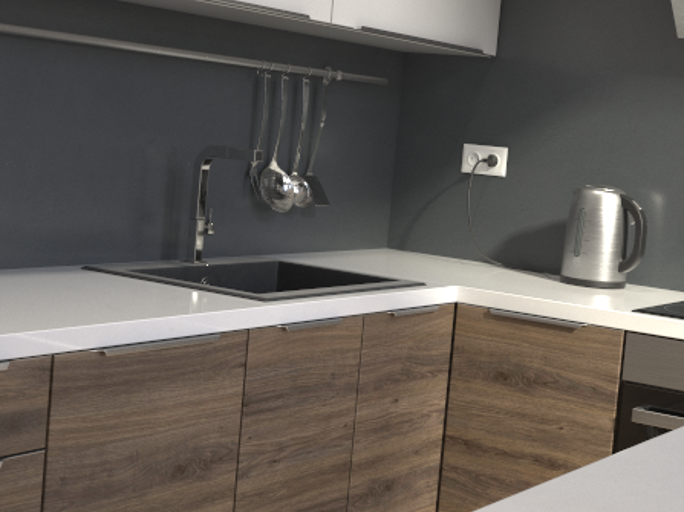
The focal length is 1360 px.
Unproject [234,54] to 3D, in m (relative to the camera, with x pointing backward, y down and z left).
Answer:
(-3.46, -0.51, 0.27)

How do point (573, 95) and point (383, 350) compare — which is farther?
point (573, 95)

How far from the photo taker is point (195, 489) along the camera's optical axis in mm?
2599

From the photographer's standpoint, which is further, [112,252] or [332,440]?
[112,252]

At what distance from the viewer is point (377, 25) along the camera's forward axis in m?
3.39

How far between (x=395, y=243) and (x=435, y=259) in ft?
0.72

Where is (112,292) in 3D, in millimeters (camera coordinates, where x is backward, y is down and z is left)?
(-2727, 71, 448)

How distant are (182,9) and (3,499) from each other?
1.39 metres

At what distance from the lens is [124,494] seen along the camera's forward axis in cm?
244

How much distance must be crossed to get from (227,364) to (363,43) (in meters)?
1.50

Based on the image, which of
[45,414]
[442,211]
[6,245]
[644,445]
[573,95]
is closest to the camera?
[644,445]

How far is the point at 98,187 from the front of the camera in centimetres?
313

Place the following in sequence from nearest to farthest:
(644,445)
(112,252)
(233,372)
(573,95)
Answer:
1. (644,445)
2. (233,372)
3. (112,252)
4. (573,95)

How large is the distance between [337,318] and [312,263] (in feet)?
2.15

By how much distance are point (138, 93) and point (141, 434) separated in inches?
40.2

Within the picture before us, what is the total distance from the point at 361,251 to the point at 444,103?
506mm

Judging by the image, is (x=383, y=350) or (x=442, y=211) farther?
(x=442, y=211)

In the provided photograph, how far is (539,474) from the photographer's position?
3.21 meters

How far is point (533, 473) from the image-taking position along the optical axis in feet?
10.6

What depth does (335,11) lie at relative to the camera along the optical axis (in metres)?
3.24

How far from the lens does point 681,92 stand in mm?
3591

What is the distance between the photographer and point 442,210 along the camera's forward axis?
13.2 feet

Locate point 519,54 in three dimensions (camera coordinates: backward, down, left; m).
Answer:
(-3.87, -0.58, -0.51)
